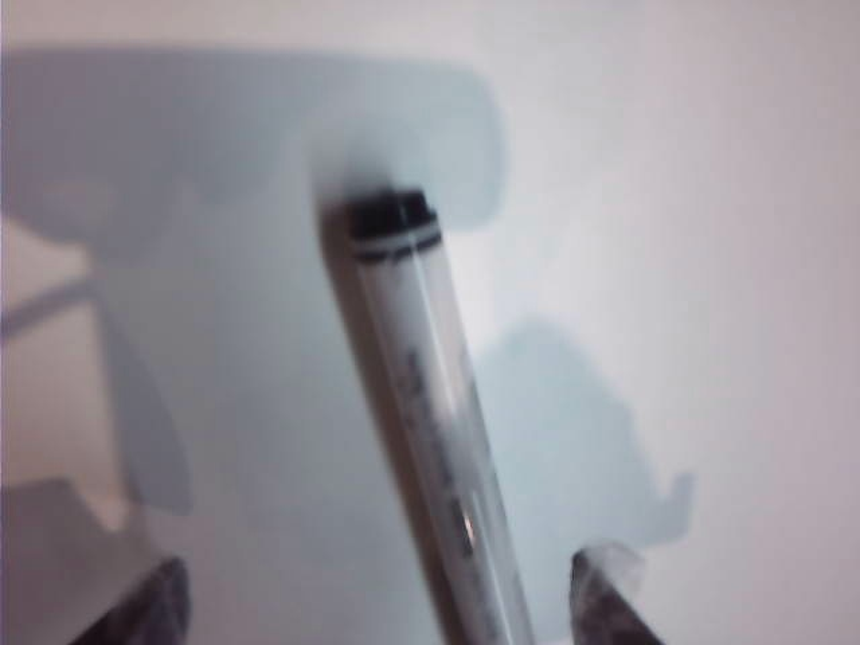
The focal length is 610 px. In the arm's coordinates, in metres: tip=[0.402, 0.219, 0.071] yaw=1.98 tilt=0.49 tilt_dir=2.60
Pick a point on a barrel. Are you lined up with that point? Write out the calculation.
Barrel: pixel (430, 418)
Where the gripper would land: (337, 471)
Gap right in the picture ≈ 0.016 m
Gap up in the picture ≈ 0.013 m
Picture right, in the arm's axes = (cos(yaw), sin(yaw)) = (cos(1.98), sin(1.98)) = (-0.398, 0.917)
Picture up, in the arm's axes = (-sin(yaw), cos(yaw)) = (-0.917, -0.398)
Move = gap right × picture right + gap up × picture up = 0.016 × (-0.398, 0.917) + 0.013 × (-0.917, -0.398) = (-0.018, 0.009) m
New position = tip + move = (0.402, 0.219) + (-0.018, 0.009) = (0.384, 0.228) m
Length of the move = √((-0.018)² + 0.009²) = 0.02012 m
Lined up (within 0.02 m)? 0.02012 ≥ 0.02, so no
